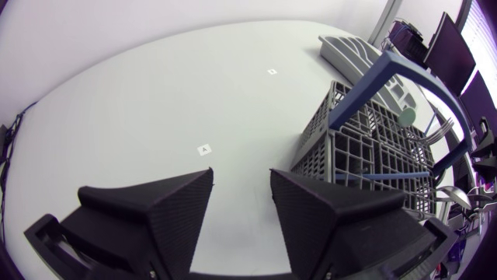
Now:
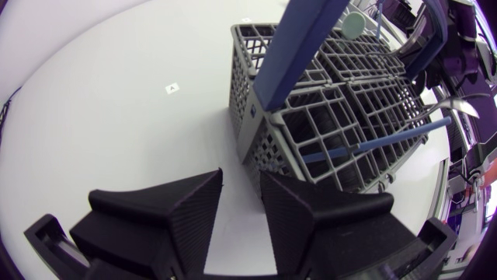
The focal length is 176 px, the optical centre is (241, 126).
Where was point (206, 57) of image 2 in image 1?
[241, 115]
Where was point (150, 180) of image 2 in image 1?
hidden
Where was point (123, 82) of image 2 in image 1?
[157, 132]
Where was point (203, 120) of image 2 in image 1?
[240, 184]
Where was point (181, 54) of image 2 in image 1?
[215, 108]
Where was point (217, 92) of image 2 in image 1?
[252, 155]
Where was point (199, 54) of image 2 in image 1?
[233, 111]
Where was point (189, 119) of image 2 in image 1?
[227, 181]
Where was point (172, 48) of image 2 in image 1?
[206, 100]
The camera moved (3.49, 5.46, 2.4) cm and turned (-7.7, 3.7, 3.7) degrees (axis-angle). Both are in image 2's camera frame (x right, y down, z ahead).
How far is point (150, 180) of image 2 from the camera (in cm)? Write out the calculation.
Same point in image 1: hidden, so can't triangulate
Depth by eye ≈ 17.5 cm
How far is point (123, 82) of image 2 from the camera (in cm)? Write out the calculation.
Same point in image 1: (157, 132)
Lens distortion: too large to triangulate
Depth by eye ≈ 22.9 cm
